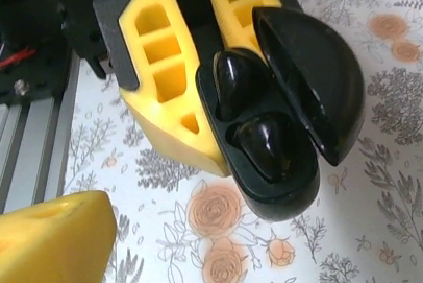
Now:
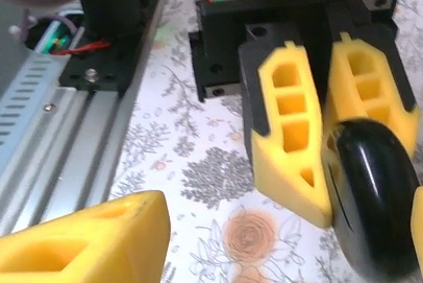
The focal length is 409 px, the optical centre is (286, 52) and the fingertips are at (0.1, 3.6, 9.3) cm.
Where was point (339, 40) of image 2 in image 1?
out of view
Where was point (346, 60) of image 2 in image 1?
out of view
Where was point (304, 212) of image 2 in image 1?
[201, 164]
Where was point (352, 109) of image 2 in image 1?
[234, 38]
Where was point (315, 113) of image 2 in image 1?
[190, 52]
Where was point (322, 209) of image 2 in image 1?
[211, 155]
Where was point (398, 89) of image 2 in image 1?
[282, 4]
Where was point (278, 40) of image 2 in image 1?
out of view
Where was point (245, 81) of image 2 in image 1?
[104, 37]
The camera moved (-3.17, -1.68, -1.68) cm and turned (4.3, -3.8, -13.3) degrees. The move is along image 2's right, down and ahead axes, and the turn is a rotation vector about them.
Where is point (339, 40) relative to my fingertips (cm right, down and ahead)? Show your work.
In image 1: out of view, so can't triangulate
Estimated depth: about 16.3 cm
Right of the camera = (x - centre x) * depth / focal length = (339 - 286) * 16.3 / 409 = 2.1 cm
Down from the camera = (y - centre y) * depth / focal length = (40 - 52) * 16.3 / 409 = -0.5 cm
From the fingertips = (right, down, depth) - fingertips = (2.1, -0.5, 16.3) - (0.1, 3.6, 9.3) = (2.0, -4.1, 7.0) cm
Between the fingers? no
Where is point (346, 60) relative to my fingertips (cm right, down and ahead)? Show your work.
In image 1: out of view, so can't triangulate
Estimated depth: about 15.9 cm
Right of the camera = (x - centre x) * depth / focal length = (346 - 286) * 15.9 / 409 = 2.3 cm
Down from the camera = (y - centre y) * depth / focal length = (60 - 52) * 15.9 / 409 = 0.3 cm
From the fingertips = (right, down, depth) - fingertips = (2.3, 0.3, 15.9) - (0.1, 3.6, 9.3) = (2.2, -3.3, 6.6) cm
Between the fingers? no
